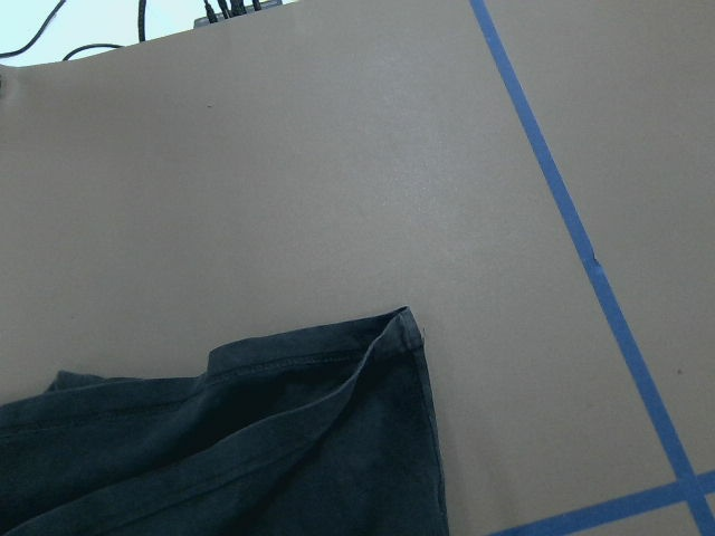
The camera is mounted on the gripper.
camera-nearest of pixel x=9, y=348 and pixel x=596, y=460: pixel x=596, y=460
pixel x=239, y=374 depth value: 298mm
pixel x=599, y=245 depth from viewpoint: 322mm
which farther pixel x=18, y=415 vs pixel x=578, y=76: pixel x=578, y=76
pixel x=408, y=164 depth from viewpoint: 353mm
